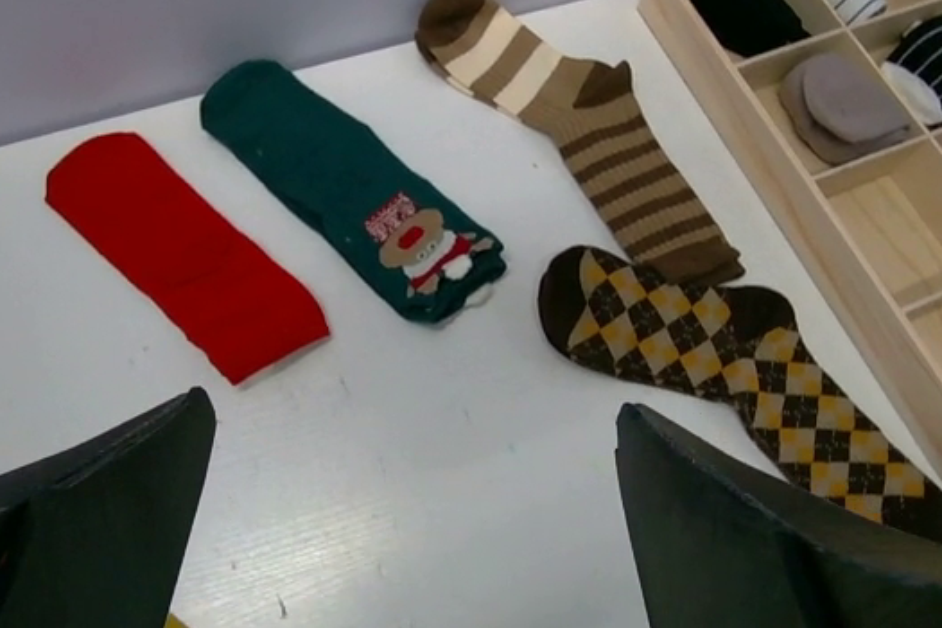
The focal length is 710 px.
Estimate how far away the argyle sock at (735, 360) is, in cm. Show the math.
True span: about 26.9 cm
Endpoints: (554, 260), (901, 452)
Span in the image = sqrt((901 - 554)^2 + (452 - 260)^2) = 397 px
Distance = focal length * true span / span in the image = 710 * 26.9 / 397 = 48.1 cm
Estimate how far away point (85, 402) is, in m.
0.462
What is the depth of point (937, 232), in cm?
53.6
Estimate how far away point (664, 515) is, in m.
0.118
